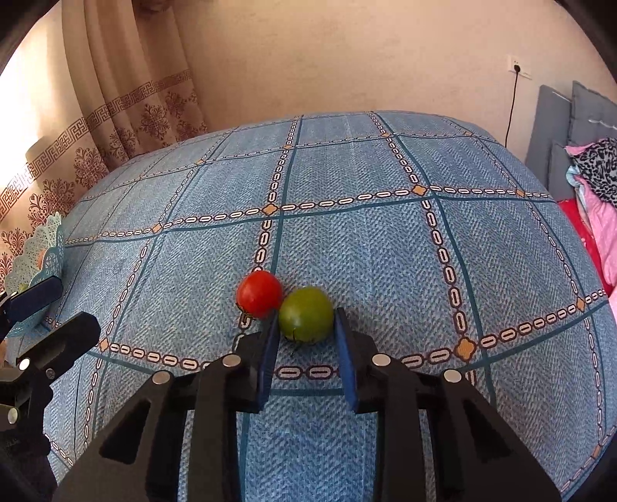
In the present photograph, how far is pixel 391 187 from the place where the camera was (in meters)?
0.186

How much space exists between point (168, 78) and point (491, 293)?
1143mm

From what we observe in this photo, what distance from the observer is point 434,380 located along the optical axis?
6.8 cm

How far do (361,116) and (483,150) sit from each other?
0.641 feet

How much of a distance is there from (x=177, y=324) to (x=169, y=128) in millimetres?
759

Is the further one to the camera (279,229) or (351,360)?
(279,229)

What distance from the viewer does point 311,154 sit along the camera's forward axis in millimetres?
251

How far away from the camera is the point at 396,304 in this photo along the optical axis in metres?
0.124

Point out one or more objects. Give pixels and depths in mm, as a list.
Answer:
- round green fruit (305, 314): 107 mm
- round red fruit (259, 292): 123 mm

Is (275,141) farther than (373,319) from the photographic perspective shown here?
Yes

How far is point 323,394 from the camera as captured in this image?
0.102 metres

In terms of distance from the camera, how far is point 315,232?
0.171 metres

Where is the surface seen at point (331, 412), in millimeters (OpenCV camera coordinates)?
(12, 75, 95)

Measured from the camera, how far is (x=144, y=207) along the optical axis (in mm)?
239

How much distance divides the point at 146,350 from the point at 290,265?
0.119m

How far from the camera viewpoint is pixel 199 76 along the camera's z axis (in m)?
0.736

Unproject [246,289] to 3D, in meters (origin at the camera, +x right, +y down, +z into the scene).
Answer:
(-0.032, 0.019, 0.124)
